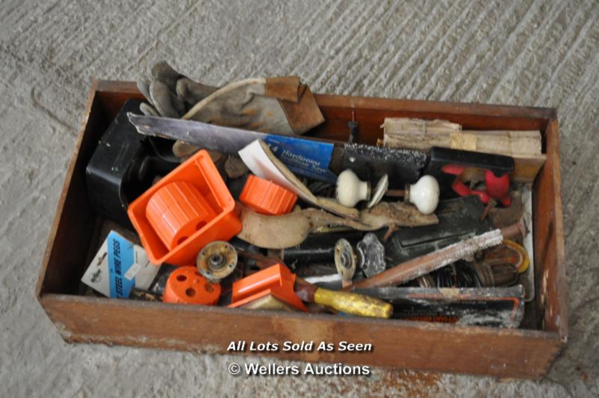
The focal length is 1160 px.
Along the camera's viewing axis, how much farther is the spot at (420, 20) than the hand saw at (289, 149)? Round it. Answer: About 0.3 m.
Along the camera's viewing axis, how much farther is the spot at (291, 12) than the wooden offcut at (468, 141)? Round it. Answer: About 0.3 m.
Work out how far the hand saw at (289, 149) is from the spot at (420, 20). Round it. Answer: About 0.4 m.
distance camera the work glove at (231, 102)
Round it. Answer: About 1.4 m.
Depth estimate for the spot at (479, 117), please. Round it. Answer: About 1.4 m.
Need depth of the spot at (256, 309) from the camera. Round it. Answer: About 1.3 m.
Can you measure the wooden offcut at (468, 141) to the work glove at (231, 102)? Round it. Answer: About 0.3 m.
